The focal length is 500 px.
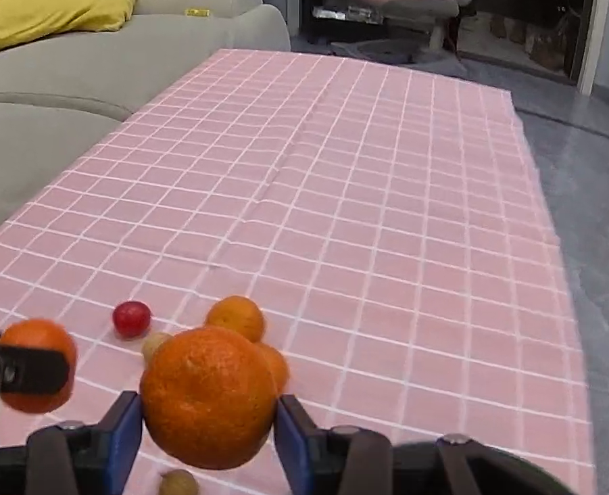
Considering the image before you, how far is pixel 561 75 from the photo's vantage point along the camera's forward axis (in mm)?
2624

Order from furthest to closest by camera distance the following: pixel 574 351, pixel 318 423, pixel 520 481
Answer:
pixel 574 351 > pixel 318 423 > pixel 520 481

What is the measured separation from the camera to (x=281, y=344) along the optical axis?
0.380 meters

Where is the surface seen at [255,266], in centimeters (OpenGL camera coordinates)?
(-4.4, -1.7, -45.0)

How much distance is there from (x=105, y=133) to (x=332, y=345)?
1.740 feet

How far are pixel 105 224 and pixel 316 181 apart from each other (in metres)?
0.239

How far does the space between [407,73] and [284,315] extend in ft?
2.354

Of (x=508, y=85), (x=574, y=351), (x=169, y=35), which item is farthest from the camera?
(x=508, y=85)

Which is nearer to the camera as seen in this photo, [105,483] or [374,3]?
[105,483]

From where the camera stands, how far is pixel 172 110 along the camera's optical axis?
0.744m

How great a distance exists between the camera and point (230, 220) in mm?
507

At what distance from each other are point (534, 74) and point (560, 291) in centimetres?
267.4

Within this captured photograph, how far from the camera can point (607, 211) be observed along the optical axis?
1436 mm

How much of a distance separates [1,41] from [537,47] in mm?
3121

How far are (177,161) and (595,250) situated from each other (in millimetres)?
1175

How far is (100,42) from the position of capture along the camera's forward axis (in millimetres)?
1049

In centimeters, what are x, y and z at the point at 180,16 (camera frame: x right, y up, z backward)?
(-31.7, 64.4, -127.3)

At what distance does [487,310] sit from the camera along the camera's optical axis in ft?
1.397

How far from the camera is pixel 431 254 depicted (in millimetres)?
486

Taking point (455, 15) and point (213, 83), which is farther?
point (455, 15)

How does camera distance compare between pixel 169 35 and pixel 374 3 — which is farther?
pixel 374 3

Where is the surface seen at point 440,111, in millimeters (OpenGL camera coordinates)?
(229, 222, -799)

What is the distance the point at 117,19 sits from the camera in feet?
3.736
